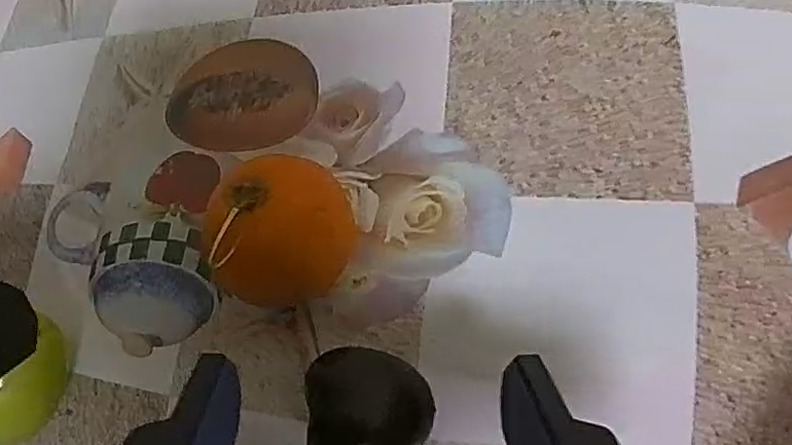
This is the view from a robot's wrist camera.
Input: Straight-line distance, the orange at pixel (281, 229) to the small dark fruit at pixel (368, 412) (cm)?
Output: It comes to 4.4cm.
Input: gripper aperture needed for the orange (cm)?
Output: 3.5cm or so.
